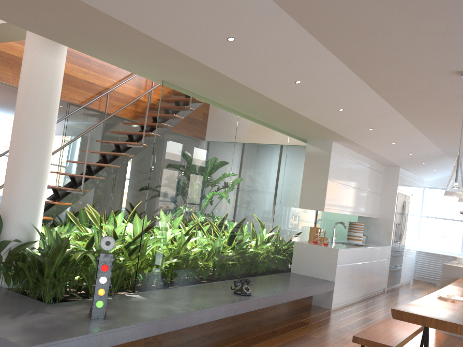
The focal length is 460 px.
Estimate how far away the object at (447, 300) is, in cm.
371.5
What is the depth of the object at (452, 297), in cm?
382.3
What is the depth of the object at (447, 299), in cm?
374.3
